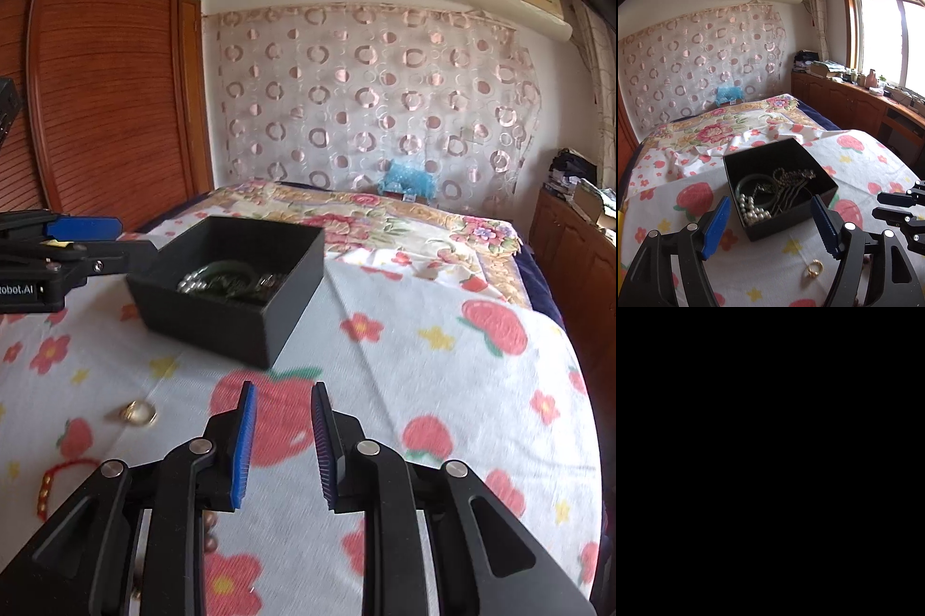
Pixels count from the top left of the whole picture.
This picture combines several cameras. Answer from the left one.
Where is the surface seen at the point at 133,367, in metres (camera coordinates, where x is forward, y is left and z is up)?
(0.198, 0.138, -0.046)

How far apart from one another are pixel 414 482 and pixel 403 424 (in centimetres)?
10.8

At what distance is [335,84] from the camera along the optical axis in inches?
59.39

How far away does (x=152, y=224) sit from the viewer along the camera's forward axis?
38.08 inches

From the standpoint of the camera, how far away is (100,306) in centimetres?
25.9

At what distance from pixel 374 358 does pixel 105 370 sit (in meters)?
0.217

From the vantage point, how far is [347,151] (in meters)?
1.796

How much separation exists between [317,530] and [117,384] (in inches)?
6.94

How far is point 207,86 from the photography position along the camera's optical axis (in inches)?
66.01

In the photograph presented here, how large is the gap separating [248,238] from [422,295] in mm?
183

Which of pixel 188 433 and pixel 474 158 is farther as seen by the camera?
pixel 474 158

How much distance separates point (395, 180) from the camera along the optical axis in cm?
178.2

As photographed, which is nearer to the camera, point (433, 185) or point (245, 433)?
point (245, 433)

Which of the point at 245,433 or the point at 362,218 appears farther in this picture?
the point at 362,218

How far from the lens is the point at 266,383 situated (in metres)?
0.193

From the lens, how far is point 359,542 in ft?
0.367

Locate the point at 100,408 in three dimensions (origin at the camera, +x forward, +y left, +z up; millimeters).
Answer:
(165, 151, -73)

